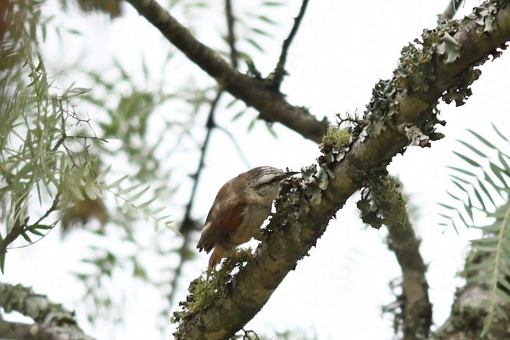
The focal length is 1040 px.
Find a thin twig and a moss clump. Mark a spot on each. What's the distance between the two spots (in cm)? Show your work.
Thin twig: pixel (188, 209), depth ≈ 136.3 cm
Moss clump: pixel (212, 285), depth ≈ 89.6 cm
Offset across the image ≈ 10.6 cm
Depth offset = 136.3 - 89.6 = 46.7 cm
Straight-line distance = √(offset across the image² + depth offset²) = √(10.6² + 46.7²) = 47.9 cm
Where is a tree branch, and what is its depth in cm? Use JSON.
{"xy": [411, 286], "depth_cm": 135.4}
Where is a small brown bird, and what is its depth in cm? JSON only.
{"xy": [240, 210], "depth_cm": 91.1}
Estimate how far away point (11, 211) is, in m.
0.716
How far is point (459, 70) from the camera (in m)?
0.753
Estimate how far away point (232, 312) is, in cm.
88.4
